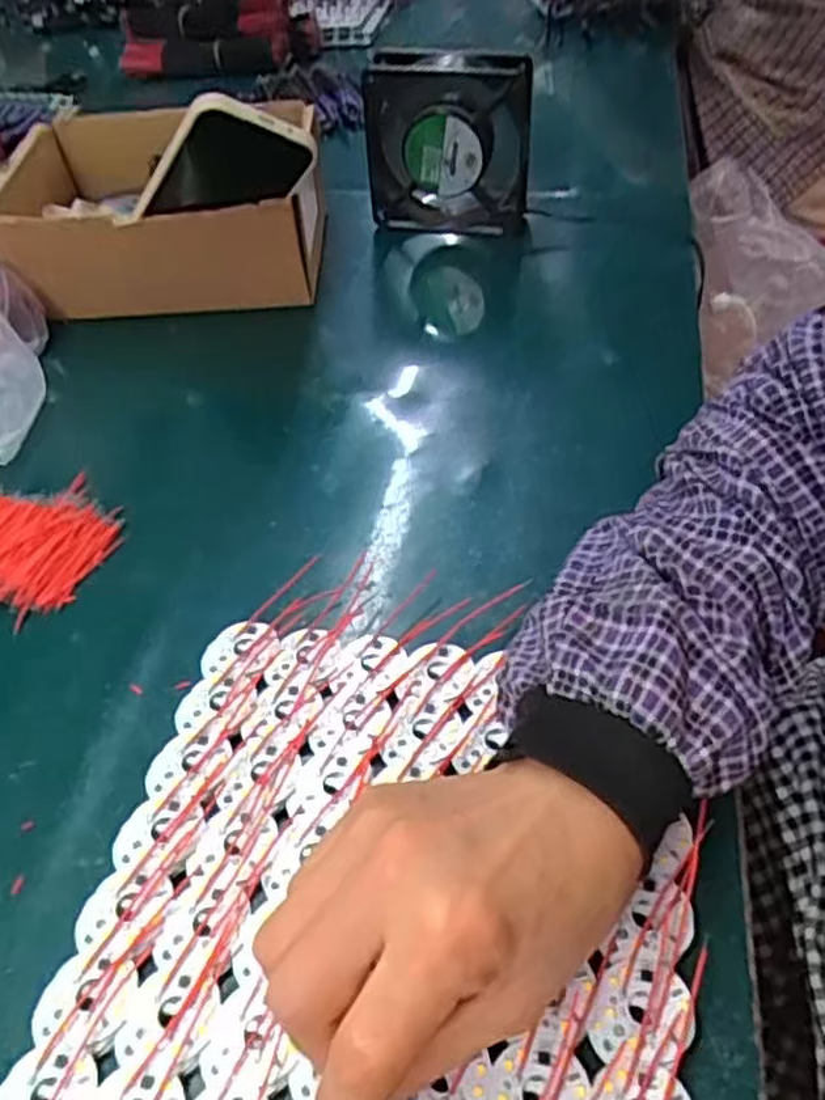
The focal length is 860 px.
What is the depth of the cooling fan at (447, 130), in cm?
66.3
